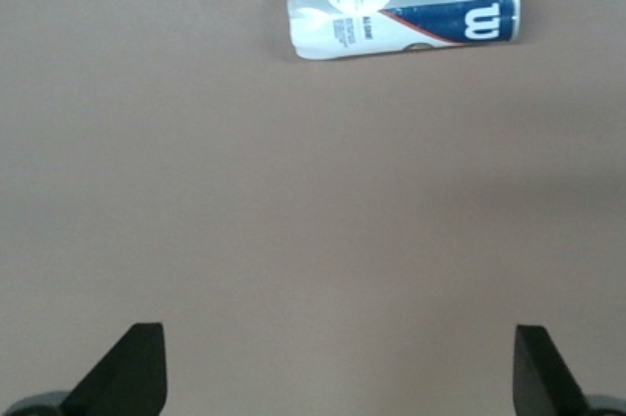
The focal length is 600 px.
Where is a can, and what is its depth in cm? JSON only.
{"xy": [441, 6], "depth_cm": 53.6}
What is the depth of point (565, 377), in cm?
12.5
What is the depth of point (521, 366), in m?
0.14
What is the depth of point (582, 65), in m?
0.61
